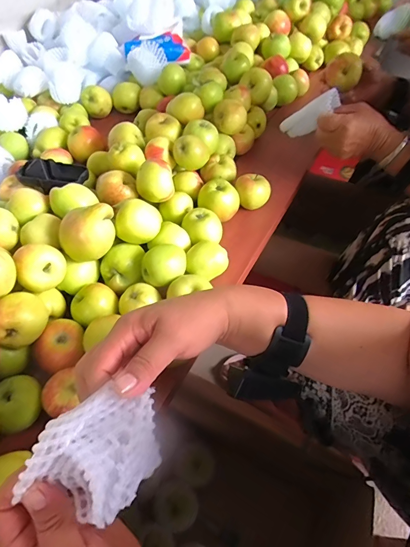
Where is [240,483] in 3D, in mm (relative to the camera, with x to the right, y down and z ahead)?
(71, 419, 705)

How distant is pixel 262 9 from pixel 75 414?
44.17 inches

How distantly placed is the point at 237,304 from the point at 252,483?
1.855 ft

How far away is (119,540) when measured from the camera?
0.825 ft

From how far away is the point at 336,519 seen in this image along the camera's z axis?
67.0 centimetres

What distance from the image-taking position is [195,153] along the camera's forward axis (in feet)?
1.893

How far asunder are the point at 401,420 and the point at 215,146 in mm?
498

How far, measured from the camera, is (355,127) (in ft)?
1.799

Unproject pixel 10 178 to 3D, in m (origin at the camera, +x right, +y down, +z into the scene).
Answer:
(-0.319, -0.156, 0.579)

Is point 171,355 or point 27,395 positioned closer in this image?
point 171,355

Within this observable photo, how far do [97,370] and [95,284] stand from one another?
23.3cm

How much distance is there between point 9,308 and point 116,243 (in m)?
0.166

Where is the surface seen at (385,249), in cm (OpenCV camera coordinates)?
(31.0, -4.2, 60.6)

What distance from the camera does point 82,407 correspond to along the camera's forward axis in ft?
0.781

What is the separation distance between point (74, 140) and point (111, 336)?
1.699ft

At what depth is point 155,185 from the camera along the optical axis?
20.89 inches

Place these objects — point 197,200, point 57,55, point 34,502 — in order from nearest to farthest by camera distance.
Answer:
point 34,502
point 197,200
point 57,55

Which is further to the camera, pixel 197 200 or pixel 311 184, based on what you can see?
pixel 311 184

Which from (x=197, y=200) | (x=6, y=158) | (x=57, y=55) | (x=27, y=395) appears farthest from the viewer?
(x=57, y=55)

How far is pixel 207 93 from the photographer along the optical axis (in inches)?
26.23

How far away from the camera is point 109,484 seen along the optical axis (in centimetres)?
20.6

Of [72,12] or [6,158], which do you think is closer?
[6,158]

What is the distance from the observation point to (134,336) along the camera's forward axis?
0.273 metres
